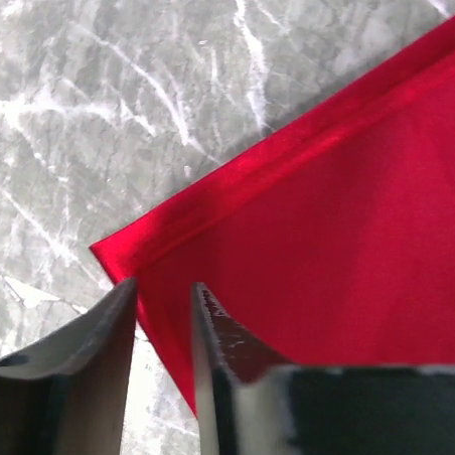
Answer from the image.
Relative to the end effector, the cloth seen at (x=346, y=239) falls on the right.
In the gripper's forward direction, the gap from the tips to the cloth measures 0.027 meters.
